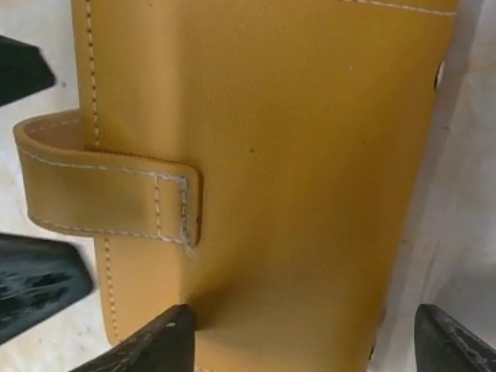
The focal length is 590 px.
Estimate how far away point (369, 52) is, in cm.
11.5
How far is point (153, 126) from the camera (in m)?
0.125
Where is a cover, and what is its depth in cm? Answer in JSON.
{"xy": [273, 135], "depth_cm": 12.4}
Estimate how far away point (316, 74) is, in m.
0.117
